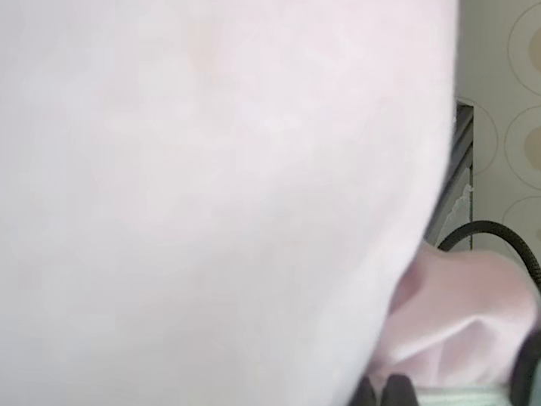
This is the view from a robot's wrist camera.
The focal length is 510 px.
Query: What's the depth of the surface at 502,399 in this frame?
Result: Approximately 120 millimetres
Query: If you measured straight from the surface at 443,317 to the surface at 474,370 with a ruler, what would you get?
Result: Approximately 15 millimetres
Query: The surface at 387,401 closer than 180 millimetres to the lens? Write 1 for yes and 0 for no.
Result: 1
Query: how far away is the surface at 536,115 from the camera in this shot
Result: Approximately 520 millimetres
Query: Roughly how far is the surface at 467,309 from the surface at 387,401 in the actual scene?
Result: Approximately 33 millimetres
